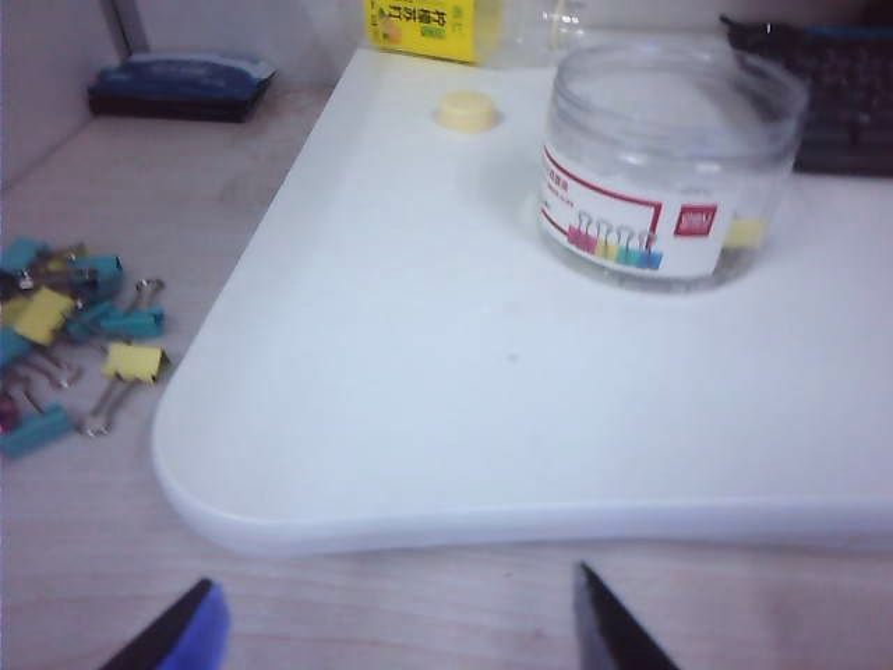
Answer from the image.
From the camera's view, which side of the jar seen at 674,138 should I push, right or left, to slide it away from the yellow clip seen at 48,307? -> Left
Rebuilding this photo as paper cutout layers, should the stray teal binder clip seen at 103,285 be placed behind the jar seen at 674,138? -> Yes
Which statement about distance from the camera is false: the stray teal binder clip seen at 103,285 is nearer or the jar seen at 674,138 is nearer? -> The stray teal binder clip is nearer
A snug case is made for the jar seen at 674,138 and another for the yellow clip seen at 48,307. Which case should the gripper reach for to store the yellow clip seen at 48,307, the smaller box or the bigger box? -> The smaller box
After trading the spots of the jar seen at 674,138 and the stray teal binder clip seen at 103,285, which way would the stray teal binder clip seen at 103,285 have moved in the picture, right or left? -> Right
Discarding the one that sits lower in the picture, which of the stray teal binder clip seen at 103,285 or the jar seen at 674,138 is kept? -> The jar
